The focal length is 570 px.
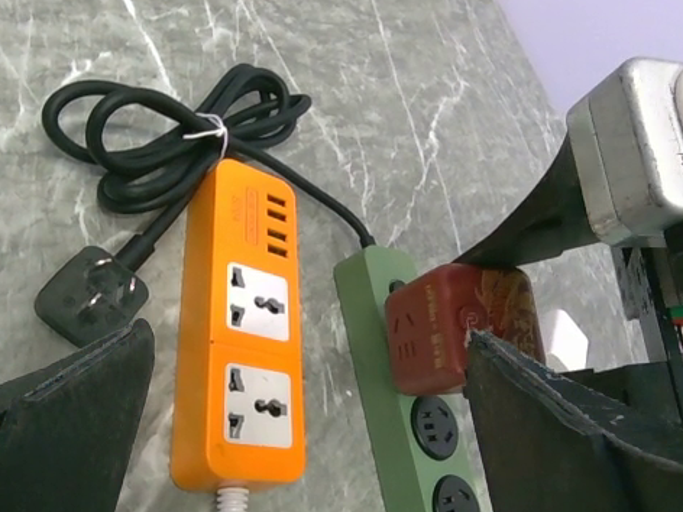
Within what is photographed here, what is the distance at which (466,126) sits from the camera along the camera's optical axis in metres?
0.58

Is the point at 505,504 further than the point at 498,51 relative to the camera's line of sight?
No

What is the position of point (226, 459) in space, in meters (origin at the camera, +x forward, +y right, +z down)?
(0.222, -0.046, 0.081)

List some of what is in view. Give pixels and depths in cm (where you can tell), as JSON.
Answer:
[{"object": "plug", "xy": [455, 326], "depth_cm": 25.9}, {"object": "green strip", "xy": [407, 502], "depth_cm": 29.2}, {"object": "coiled black cable", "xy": [180, 126]}, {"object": "orange power strip", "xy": [245, 343], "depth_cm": 25.2}]

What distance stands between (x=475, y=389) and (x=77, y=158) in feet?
0.72

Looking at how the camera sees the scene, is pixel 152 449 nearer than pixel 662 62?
No

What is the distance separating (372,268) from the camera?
0.34 meters

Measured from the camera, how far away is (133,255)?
24.9cm

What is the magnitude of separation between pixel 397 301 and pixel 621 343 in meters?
0.43

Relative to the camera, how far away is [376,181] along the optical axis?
1.421 ft

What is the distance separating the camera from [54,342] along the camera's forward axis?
0.746 ft

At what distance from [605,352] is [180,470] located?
1.590 ft

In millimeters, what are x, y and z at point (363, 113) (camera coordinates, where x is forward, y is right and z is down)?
(462, 18, -115)

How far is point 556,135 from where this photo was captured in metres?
0.77

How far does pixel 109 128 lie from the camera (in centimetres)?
29.1

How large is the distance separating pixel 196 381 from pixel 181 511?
54mm

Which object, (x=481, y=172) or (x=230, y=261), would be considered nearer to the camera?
(x=230, y=261)

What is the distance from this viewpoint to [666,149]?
0.426ft
